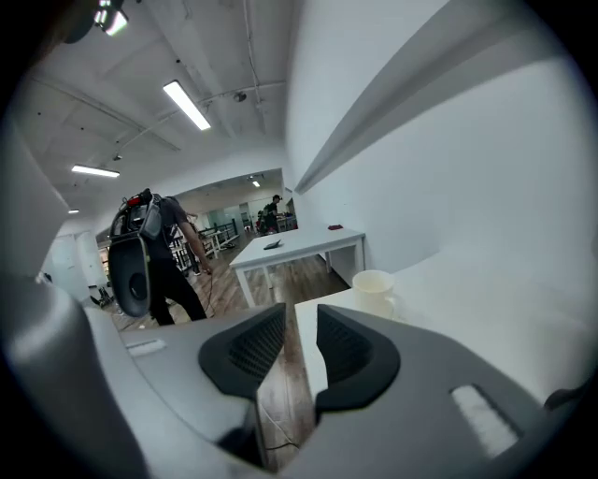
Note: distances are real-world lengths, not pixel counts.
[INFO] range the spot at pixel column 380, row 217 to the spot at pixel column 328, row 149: 28 in
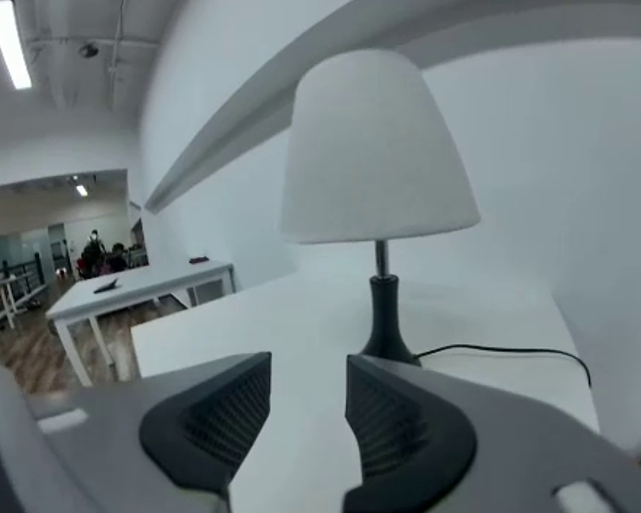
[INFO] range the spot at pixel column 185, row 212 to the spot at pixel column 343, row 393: 75 in
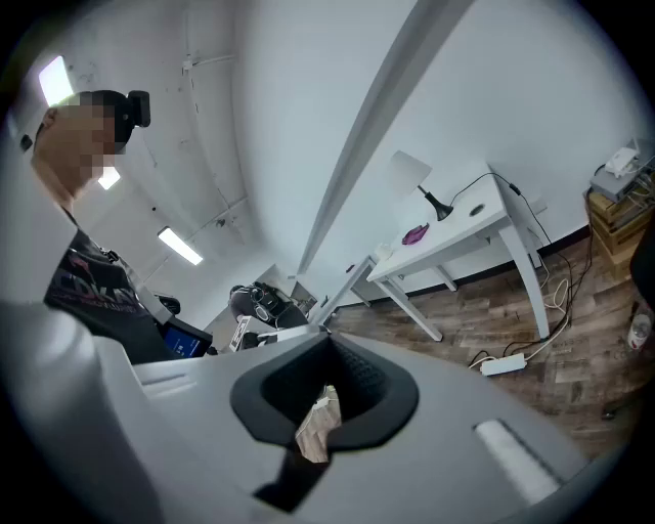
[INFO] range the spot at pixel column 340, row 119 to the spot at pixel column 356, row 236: 44 in
